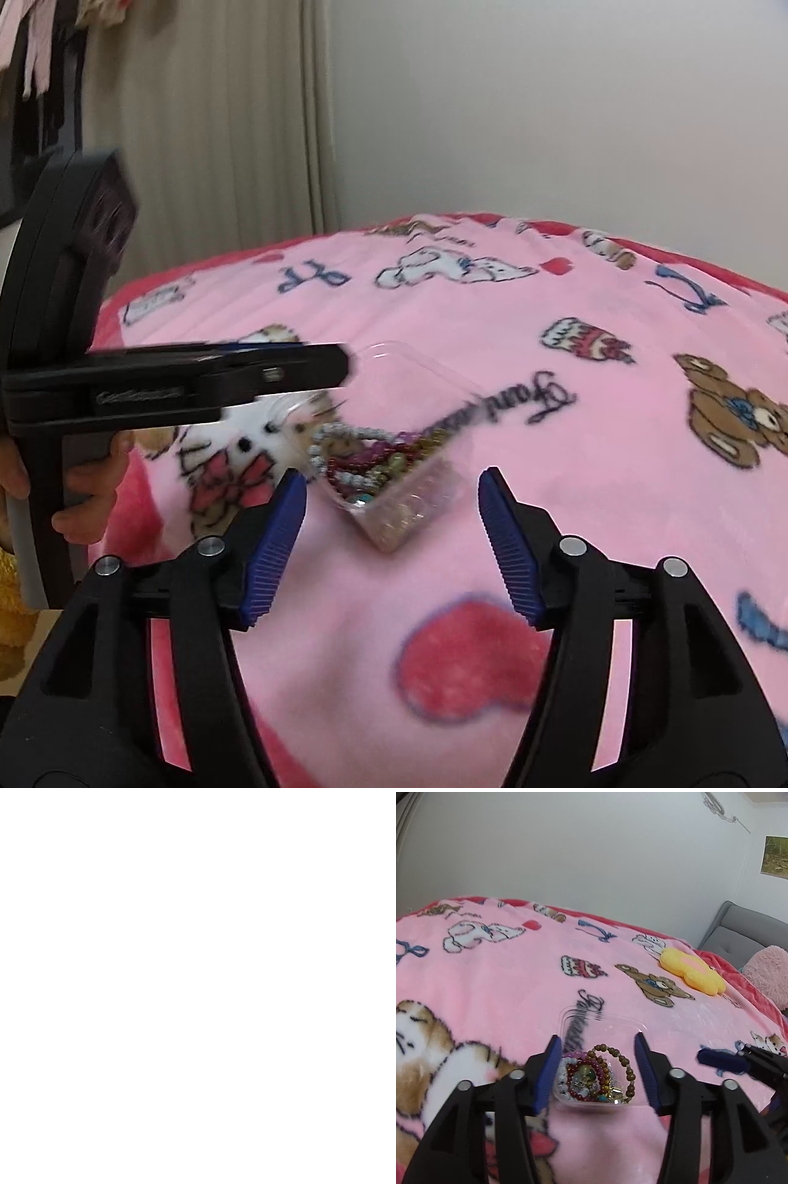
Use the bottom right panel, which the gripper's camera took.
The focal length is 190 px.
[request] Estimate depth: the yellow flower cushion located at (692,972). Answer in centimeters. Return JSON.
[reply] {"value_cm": 59.4}
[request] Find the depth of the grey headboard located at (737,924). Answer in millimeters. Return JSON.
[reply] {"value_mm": 1095}
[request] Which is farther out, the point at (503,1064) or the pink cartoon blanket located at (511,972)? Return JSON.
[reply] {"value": "pink cartoon blanket located at (511,972)"}
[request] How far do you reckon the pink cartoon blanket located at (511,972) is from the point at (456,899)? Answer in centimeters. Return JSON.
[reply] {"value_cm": 97.2}
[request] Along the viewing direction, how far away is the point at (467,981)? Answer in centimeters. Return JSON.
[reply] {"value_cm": 26.2}
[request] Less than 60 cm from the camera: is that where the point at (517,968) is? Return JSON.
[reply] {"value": true}
